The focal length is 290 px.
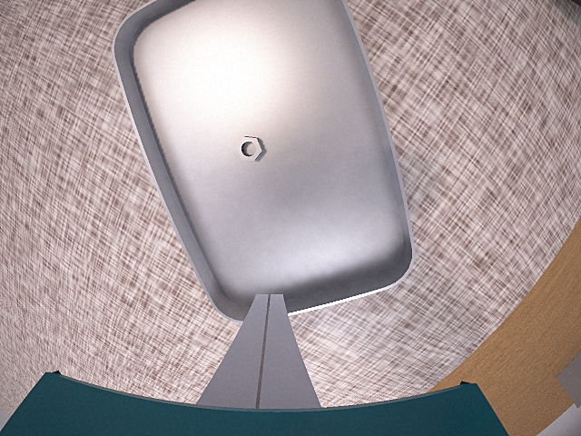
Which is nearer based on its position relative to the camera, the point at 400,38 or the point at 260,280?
the point at 400,38

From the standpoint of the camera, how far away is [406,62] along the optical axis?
0.466ft

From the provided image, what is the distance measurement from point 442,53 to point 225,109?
136 millimetres

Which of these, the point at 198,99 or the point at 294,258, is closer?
the point at 198,99

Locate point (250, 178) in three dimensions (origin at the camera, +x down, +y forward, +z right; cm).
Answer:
(-2.3, 16.7, -2.4)

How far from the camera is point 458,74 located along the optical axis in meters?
0.141

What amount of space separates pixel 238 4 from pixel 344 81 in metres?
0.077

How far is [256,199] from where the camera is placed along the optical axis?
6.72 inches

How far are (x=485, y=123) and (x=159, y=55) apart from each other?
20.9 cm

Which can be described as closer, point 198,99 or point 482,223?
point 198,99

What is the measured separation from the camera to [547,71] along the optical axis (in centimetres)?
13.1

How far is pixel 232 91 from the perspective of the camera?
150mm

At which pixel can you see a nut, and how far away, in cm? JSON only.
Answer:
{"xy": [241, 149], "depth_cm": 15.6}

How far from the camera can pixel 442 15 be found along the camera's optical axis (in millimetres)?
129

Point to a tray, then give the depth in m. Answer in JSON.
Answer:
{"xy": [309, 131], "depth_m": 0.156}

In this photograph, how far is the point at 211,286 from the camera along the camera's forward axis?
182mm

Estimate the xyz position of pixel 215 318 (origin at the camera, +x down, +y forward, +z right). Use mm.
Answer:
(77, 206, -57)

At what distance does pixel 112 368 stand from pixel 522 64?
459 mm

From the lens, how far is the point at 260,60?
14.4cm
